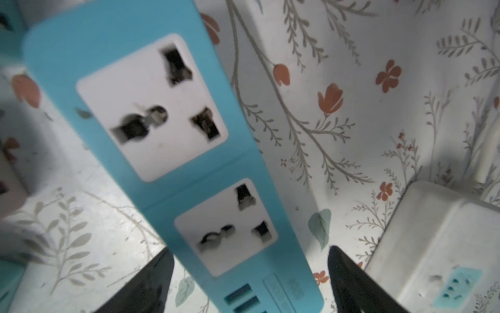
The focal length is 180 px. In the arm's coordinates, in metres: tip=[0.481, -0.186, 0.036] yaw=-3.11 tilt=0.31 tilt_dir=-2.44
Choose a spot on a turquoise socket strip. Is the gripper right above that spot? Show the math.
Turquoise socket strip: at (151, 108)
Going straight down, the gripper lands at: (248, 258)
Offset right in the image: about -0.035 m
Offset up in the image: about 0.073 m
Image right, in the arm's axes = (cos(yaw), sin(yaw)) = (cos(-3.11), sin(-3.11)) = (-1.000, -0.032)
Image up, in the arm's axes = (-sin(yaw), cos(yaw)) = (0.032, -1.000)
Move = offset right * image right + offset up * image up = -0.035 * (-1.000, -0.032) + 0.073 * (0.032, -1.000) = (0.037, -0.072) m
New position = tip + move = (0.481, -0.186) + (0.037, -0.072) = (0.518, -0.258) m
Distance to move = sqrt(0.037^2 + (-0.072)^2) = 0.081 m
Lined up (within 0.02 m)? 0.081 >= 0.02, so no
